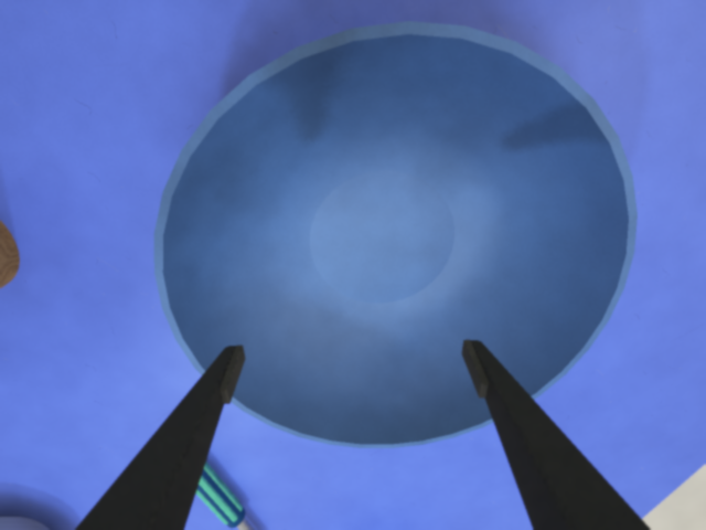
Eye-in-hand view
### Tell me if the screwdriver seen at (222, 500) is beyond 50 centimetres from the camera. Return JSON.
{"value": false}

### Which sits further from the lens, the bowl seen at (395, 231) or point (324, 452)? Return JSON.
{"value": "point (324, 452)"}

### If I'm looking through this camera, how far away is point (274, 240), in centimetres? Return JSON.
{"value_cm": 17.8}

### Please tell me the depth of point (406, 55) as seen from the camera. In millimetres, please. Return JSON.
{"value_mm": 116}

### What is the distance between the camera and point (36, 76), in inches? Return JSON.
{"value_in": 5.9}

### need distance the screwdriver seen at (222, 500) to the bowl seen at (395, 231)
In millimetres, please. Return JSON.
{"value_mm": 234}

